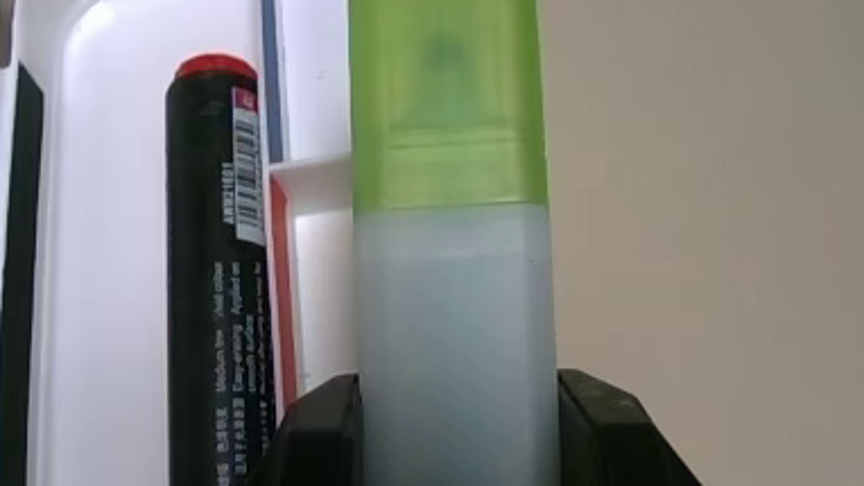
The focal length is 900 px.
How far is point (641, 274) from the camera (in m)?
0.151
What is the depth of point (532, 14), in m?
0.119
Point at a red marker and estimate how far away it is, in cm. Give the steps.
Pixel: (220, 335)
Opposite edges: (167, 348), (269, 347)
Apparent size = sqrt((269 - 167)^2 + (348 - 347)^2) = 102 px
Actual size: about 1.7 cm
Depth = focal length * actual size / apparent size = 900 * 1.7 / 102 = 15.0 cm
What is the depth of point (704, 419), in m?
0.141
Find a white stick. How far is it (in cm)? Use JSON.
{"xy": [458, 439], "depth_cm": 10.6}
